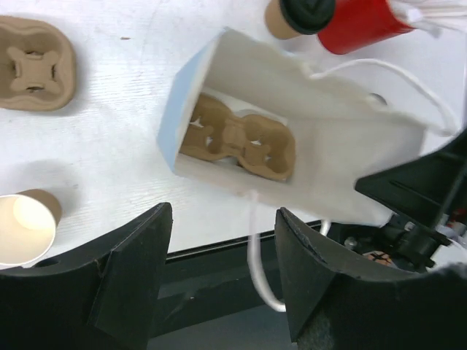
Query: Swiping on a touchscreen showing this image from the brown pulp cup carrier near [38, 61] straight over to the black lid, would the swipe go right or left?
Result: Right
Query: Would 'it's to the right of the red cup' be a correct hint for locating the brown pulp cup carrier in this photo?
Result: No
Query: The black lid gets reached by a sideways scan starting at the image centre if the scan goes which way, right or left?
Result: Right
